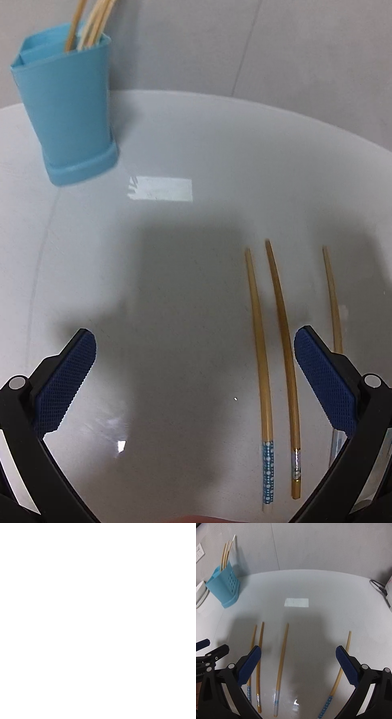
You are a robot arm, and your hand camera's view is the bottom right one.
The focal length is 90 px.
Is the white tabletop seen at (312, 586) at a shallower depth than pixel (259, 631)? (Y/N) N
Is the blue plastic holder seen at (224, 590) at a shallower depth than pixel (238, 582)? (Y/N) Y
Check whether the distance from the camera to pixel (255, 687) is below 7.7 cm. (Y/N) N
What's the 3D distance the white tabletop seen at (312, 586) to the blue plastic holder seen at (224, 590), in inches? roughly 11.8 in
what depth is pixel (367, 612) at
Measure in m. roughly 0.226 m
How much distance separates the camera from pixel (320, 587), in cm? roughly 28.6 cm
